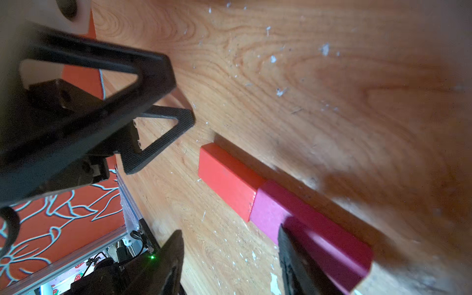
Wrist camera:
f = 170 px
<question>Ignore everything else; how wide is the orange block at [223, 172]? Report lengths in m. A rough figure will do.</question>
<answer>~0.03 metres</answer>
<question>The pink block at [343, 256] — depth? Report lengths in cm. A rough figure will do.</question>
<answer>~8 centimetres</answer>
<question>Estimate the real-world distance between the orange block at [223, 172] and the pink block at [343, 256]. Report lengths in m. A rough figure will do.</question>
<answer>~0.08 metres</answer>
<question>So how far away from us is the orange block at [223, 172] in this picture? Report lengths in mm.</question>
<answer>~127 millimetres</answer>
